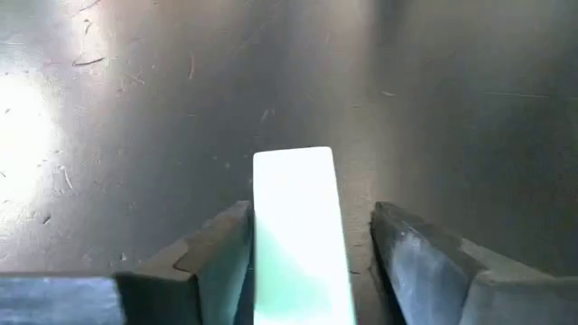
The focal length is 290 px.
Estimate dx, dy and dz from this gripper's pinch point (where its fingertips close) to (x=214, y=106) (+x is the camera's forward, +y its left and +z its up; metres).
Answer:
(0.002, 0.039, 0.042)

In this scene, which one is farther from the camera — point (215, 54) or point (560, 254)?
point (215, 54)

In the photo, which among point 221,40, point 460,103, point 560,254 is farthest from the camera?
point 221,40

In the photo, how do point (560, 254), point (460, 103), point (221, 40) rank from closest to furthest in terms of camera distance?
point (560, 254) < point (460, 103) < point (221, 40)

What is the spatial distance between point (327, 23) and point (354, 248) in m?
0.094

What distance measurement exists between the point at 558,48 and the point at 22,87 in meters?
0.216

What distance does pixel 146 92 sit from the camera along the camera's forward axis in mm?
116

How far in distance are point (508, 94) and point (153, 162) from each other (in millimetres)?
130

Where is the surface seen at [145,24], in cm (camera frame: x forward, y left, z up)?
(13.2, 6.6, 6.4)

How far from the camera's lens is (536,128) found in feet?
0.324

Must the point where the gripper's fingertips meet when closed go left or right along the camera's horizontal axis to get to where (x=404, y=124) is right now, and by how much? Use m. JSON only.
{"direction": "right", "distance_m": 0.030}

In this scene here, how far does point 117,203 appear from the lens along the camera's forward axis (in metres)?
0.099

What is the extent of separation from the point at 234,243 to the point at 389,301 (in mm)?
46

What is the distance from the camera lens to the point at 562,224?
8.6cm

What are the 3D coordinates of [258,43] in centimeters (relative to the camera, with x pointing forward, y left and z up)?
(12.2, 1.4, 5.1)

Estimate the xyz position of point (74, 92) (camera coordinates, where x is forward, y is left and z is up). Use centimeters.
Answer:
(11.9, 8.9, 3.0)

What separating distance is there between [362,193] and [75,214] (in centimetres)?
9.6

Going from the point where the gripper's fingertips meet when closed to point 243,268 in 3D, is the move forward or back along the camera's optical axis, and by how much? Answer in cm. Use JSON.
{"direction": "back", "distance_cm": 2.6}

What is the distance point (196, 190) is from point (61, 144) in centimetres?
5.8

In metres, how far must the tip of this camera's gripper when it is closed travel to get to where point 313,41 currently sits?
0.071

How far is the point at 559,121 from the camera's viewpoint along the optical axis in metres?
0.099

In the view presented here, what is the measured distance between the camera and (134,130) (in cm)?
11.0

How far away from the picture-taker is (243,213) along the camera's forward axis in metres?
0.087

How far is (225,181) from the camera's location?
99 millimetres

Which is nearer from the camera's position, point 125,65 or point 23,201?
point 23,201

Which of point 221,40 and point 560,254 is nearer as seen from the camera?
point 560,254

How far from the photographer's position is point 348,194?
0.309 feet
